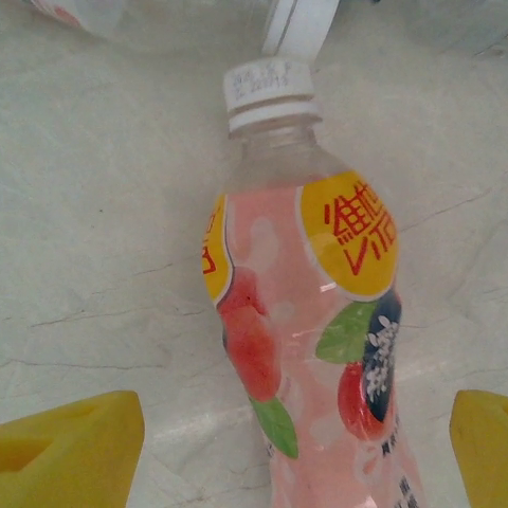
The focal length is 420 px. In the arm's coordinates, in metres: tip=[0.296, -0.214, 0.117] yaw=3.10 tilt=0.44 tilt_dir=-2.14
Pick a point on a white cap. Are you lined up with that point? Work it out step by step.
White cap: at (268, 90)
Spot straight below the gripper: (268, 361)
Error right in the picture ≈ 0.002 m
Error up in the picture ≈ 0.084 m
Picture right, in the arm's axes = (cos(yaw), sin(yaw)) = (cos(3.10), sin(3.10)) = (-0.999, 0.042)
Picture up, in the arm's axes = (-sin(yaw), cos(yaw)) = (-0.042, -0.999)
Move = error right × picture right + error up × picture up = 0.002 × (-0.999, 0.042) + 0.084 × (-0.042, -0.999) = (-0.006, -0.084) m
New position = tip + move = (0.296, -0.214) + (-0.006, -0.084) = (0.290, -0.298) m
Length of the move = √((-0.006)² + (-0.084)²) = 0.084 m
Lined up (within 0.02 m)? 0.084 ≥ 0.02, so no
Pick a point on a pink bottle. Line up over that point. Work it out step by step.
Pink bottle: at (310, 349)
Spot straight below the gripper: (268, 361)
Error right in the picture ≈ 0.012 m
Error up in the picture ≈ 0.004 m
Picture right, in the arm's axes = (cos(yaw), sin(yaw)) = (cos(3.10), sin(3.10)) = (-0.999, 0.042)
Picture up, in the arm's axes = (-sin(yaw), cos(yaw)) = (-0.042, -0.999)
Move = error right × picture right + error up × picture up = 0.012 × (-0.999, 0.042) + 0.004 × (-0.042, -0.999) = (-0.012, -0.003) m
New position = tip + move = (0.296, -0.214) + (-0.012, -0.003) = (0.284, -0.217) m
Length of the move = √((-0.012)² + (-0.003)²) = 0.012 m
Lined up before moving (within 0.02 m)? 0.012 < 0.02, so yes
